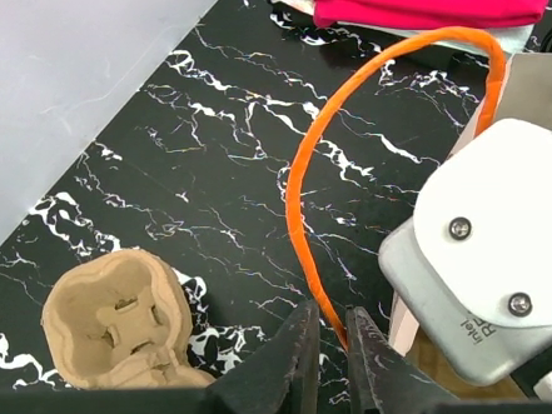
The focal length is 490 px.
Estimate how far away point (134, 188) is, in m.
0.503
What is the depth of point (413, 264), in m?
0.115
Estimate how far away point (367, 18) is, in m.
0.497
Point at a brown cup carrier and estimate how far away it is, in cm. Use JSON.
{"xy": [117, 313], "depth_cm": 43.0}
